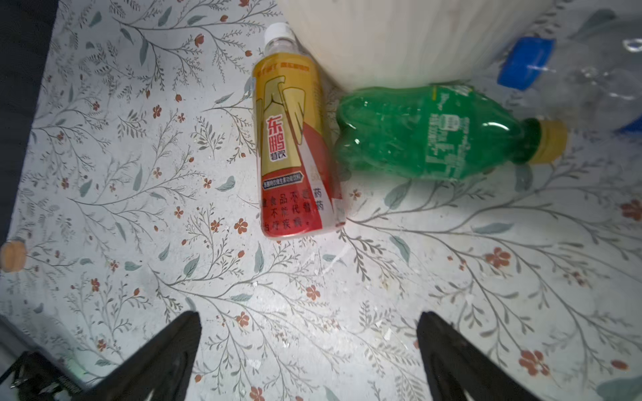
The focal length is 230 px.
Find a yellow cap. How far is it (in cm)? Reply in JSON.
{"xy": [551, 142], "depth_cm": 15.4}
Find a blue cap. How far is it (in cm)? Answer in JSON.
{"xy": [527, 63], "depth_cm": 15.2}
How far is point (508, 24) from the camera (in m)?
0.131
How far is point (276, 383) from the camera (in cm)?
23.4
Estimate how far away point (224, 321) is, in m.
0.257
